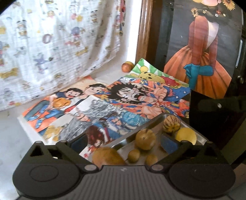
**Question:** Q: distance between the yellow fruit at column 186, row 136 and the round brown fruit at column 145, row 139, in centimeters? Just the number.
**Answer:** 11

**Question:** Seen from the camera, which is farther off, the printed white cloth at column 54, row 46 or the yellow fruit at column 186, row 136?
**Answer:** printed white cloth

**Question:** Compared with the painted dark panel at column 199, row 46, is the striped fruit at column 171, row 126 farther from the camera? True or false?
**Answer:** false

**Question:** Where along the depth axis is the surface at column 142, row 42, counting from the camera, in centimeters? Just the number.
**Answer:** 66

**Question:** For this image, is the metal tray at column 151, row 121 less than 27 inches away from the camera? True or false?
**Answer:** true

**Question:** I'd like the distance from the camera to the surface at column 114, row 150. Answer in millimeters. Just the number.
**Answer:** 208

